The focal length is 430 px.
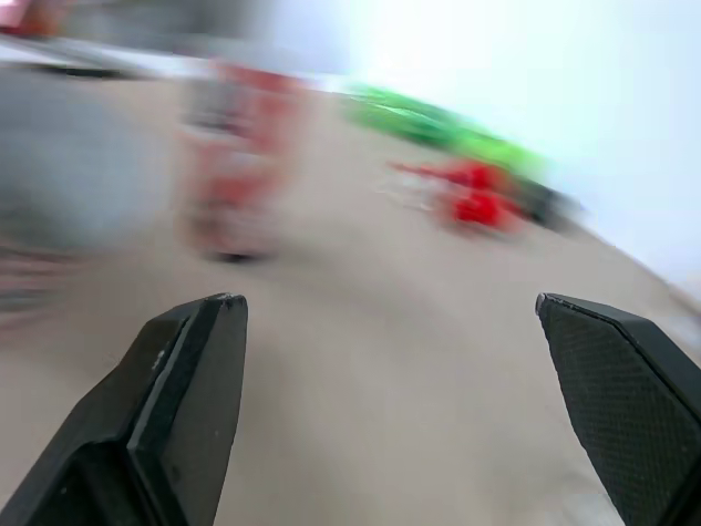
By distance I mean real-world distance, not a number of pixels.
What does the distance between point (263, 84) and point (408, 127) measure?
1.745ft

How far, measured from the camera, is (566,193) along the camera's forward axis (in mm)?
707

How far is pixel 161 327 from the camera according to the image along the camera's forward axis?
7.3cm

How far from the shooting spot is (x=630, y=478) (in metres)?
0.07

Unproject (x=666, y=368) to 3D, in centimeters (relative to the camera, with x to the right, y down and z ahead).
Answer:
(4.8, 1.6, 6.4)

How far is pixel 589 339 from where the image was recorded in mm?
81

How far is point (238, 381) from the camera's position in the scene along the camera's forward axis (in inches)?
3.60

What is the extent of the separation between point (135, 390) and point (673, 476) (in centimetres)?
7.6

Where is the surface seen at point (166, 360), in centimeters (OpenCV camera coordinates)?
(-2.8, 1.5, 6.5)

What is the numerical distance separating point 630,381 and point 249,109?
10.40 inches

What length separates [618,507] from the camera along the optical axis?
71 millimetres

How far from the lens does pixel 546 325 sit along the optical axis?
10.0cm

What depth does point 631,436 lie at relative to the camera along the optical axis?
68mm

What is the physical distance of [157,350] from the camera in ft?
0.22

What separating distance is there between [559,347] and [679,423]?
0.116 feet

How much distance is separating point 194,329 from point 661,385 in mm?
73

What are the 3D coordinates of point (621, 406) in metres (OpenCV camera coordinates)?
(0.045, 0.024, 0.071)

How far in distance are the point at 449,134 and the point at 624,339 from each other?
2.437 feet
